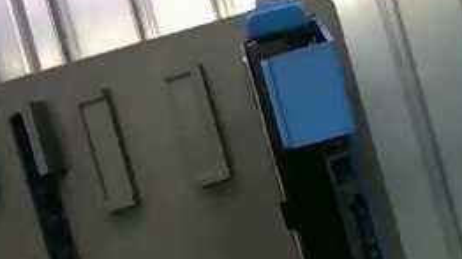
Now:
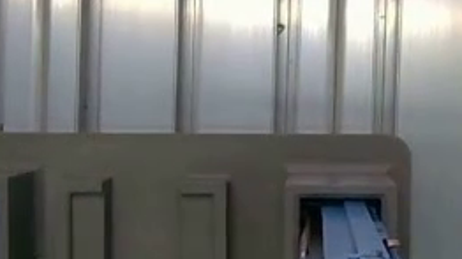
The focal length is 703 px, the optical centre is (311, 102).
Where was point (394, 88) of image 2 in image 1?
out of view
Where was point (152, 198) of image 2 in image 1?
[140, 97]
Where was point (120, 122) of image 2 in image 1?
[98, 51]
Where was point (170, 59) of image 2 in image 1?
out of view
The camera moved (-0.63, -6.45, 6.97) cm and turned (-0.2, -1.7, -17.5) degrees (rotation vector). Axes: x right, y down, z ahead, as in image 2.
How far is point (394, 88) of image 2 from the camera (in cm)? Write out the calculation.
Match in image 1: out of view, so can't triangulate
Depth by eye ≈ 28.5 cm
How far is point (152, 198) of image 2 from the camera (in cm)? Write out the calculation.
Match in image 1: (140, 97)
Lens distortion: small
With the camera's turn undone = (140, 97) rotated by (0.2, 1.7, 17.5) degrees = (171, 47)
Disparity in y = 47 - 198 = -151 px
Pixels from centre = 47 - 102 = -55 px
Depth = (focal length × move down - pixels from centre × move ahead) / disparity = (703 × (-6.45) - (-55) × 6.97) / (-151) = (-4534.35 - (-383.35)) / (-151) = -4151 / (-151) = 27.5 cm
